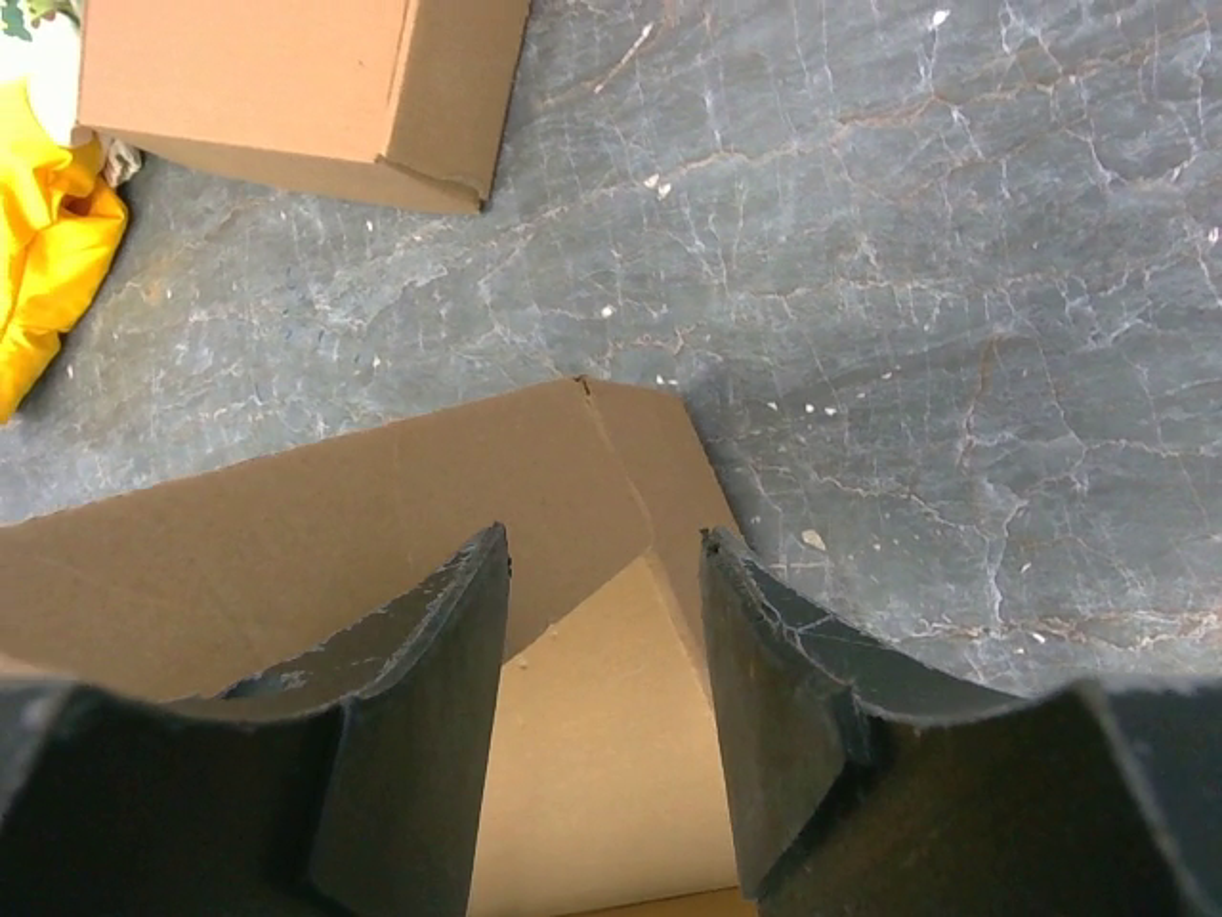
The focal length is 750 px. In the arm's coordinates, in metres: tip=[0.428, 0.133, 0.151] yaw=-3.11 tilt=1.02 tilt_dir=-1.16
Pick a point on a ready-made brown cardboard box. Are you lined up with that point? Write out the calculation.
Ready-made brown cardboard box: at (172, 591)
Spot straight below the gripper: (801, 516)
Error right in the image ≈ -0.038 m
Error up in the image ≈ -0.005 m
Image right, in the arm's axes = (cos(yaw), sin(yaw)) = (cos(-3.11), sin(-3.11)) = (-1.000, -0.032)
Image up, in the arm's axes = (-sin(yaw), cos(yaw)) = (0.032, -1.000)
Move = error right × image right + error up × image up = -0.038 × (-1.000, -0.032) + (-0.005) × (0.032, -1.000) = (0.038, 0.006) m
Goal = tip + move = (0.428, 0.133) + (0.038, 0.006) = (0.466, 0.139) m
Distance to move = √(0.038² + 0.006²) = 0.038 m
Lined up (within 0.02 m)? 0.038 ≥ 0.02, so no
